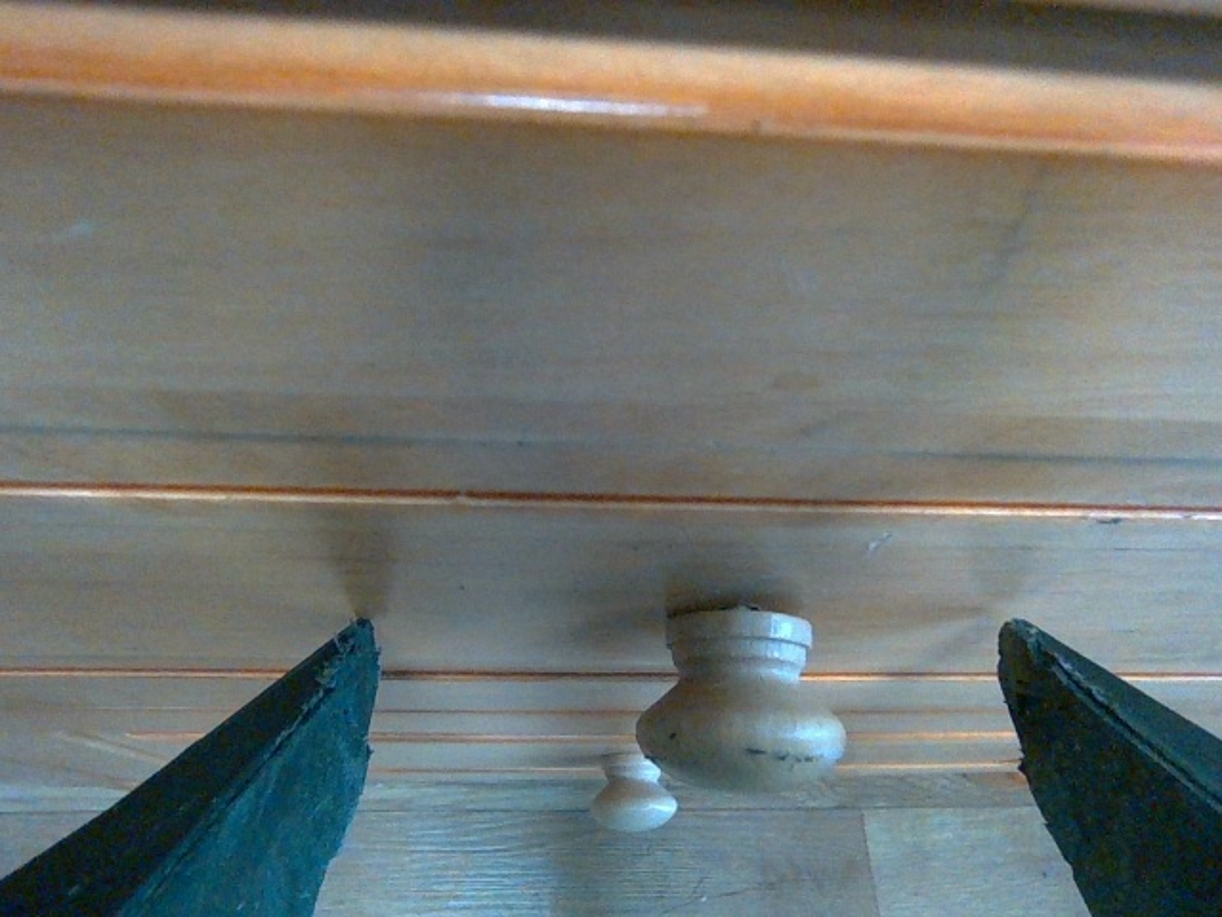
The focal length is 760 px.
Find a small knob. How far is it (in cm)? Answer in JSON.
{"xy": [634, 803], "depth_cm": 21.5}
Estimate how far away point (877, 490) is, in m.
0.068
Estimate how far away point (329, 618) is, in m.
0.099
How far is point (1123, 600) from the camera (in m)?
0.098
